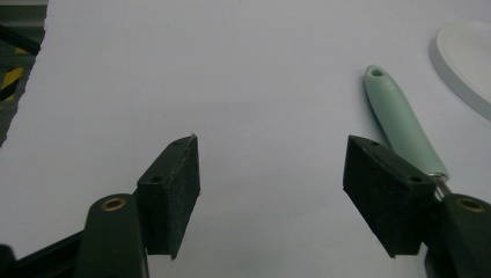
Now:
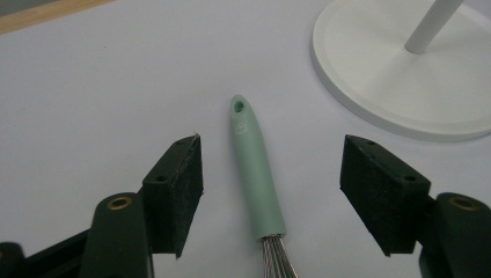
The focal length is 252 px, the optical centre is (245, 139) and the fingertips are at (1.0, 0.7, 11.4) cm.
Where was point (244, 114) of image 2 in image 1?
[385, 78]
